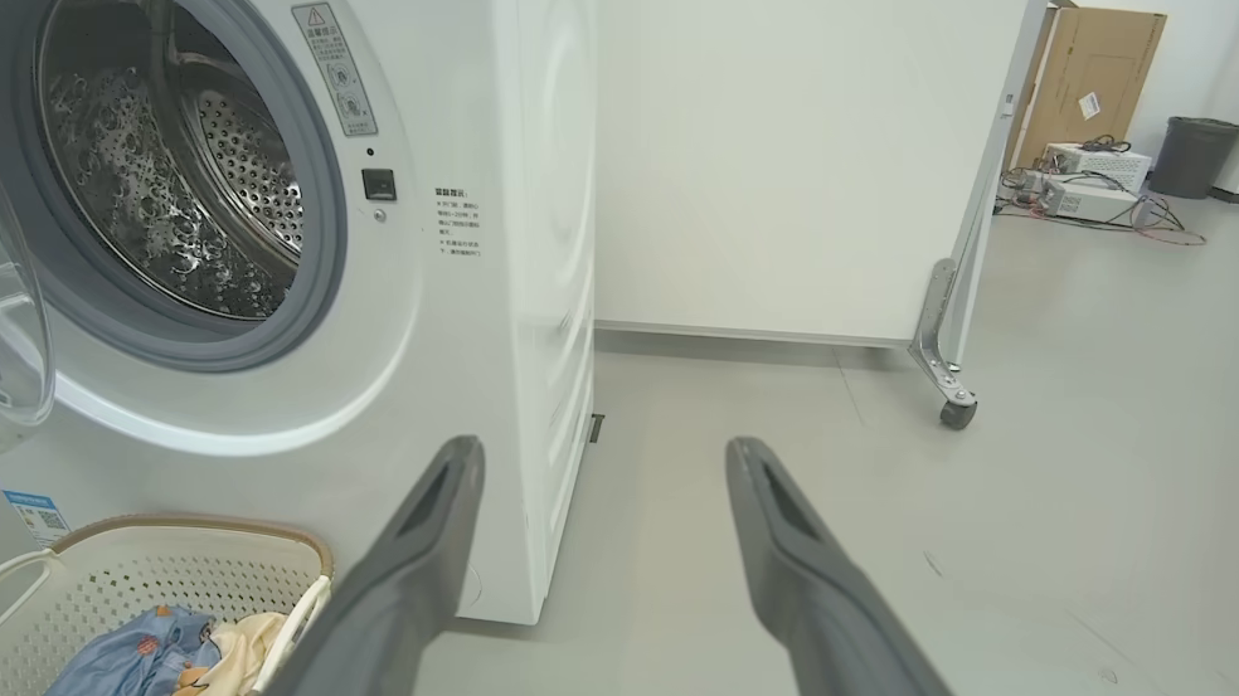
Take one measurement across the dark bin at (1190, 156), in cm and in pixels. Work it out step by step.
Actual size ≈ 22.9 cm
Opposite edges: (1163, 147), (1222, 167)
Apparent size = √((1222 - 1163)² + (167 - 147)²) = 62 px
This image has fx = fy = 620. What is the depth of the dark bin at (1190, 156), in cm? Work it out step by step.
Depth = focal length × actual size / apparent size = 620 × 22.9 / 62 = 229.0 cm
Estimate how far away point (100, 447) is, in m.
0.570
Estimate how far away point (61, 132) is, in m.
0.531
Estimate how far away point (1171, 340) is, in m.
1.269
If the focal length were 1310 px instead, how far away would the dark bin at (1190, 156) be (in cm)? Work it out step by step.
Depth = focal length × actual size / apparent size = 1310 × 22.9 / 62 = 483.9 cm
